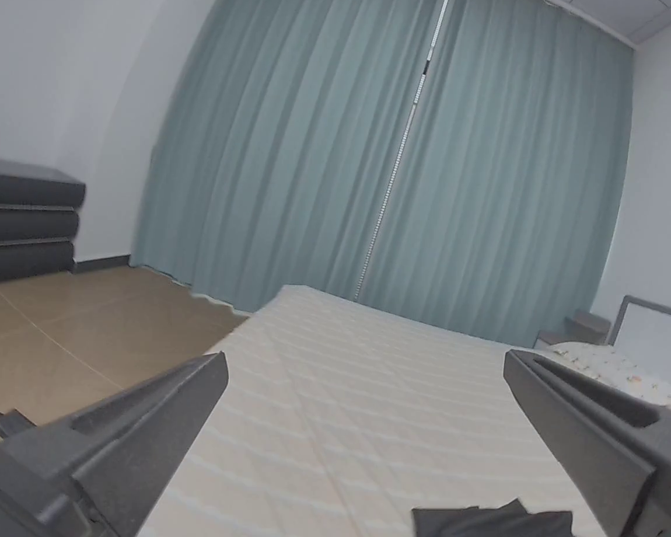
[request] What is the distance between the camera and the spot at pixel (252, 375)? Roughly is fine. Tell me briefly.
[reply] Approximately 0.7 meters.
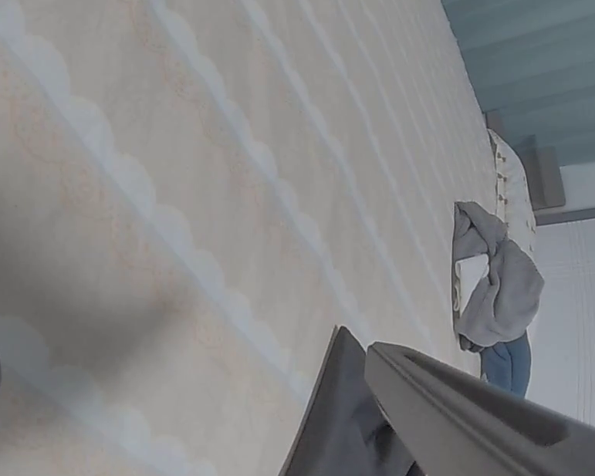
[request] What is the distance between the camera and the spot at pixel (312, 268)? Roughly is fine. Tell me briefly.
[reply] Approximately 0.3 meters.
